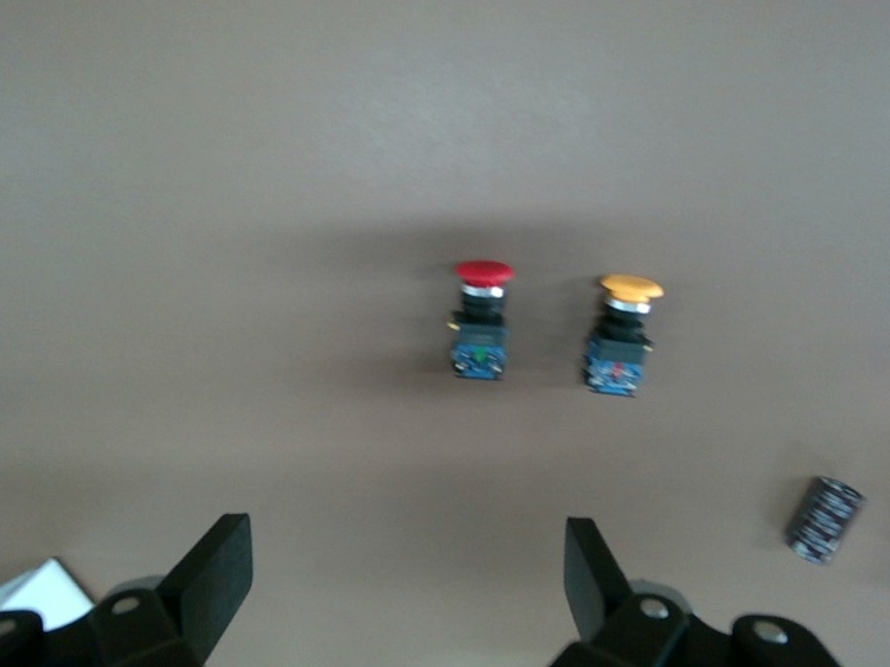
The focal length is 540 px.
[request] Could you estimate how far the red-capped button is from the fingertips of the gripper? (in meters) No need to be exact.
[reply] Approximately 0.21 meters
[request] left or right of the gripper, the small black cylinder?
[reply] Right
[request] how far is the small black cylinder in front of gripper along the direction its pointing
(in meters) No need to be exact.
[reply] Approximately 0.23 meters
